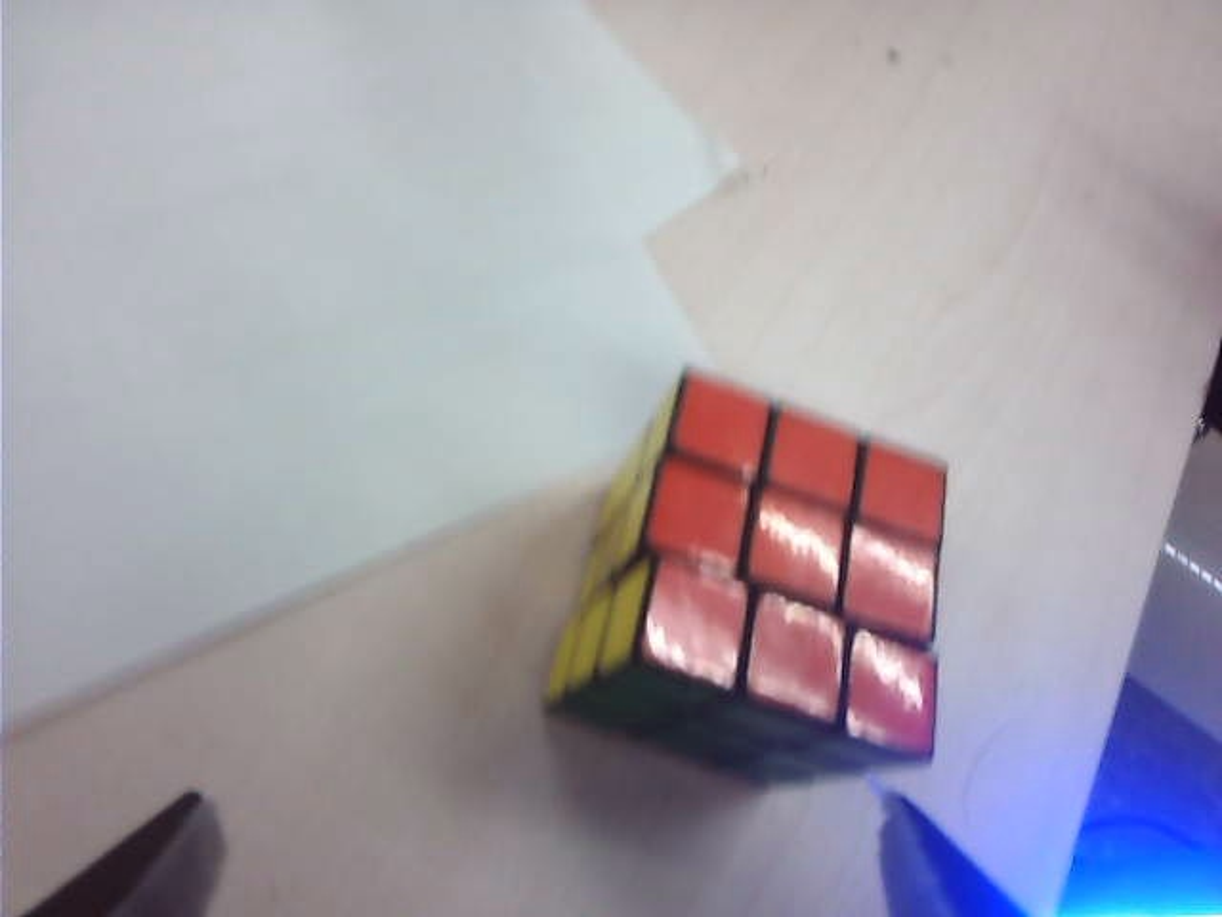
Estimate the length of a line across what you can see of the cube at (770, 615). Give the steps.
Actual span: about 7.7 cm
Opposite edges: (718, 767), (838, 424)
Span in pixels = sqrt((838 - 718)^2 + (767 - 424)^2) = 363 px
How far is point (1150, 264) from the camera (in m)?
0.310
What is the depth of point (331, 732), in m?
0.173
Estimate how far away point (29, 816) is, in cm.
15.3
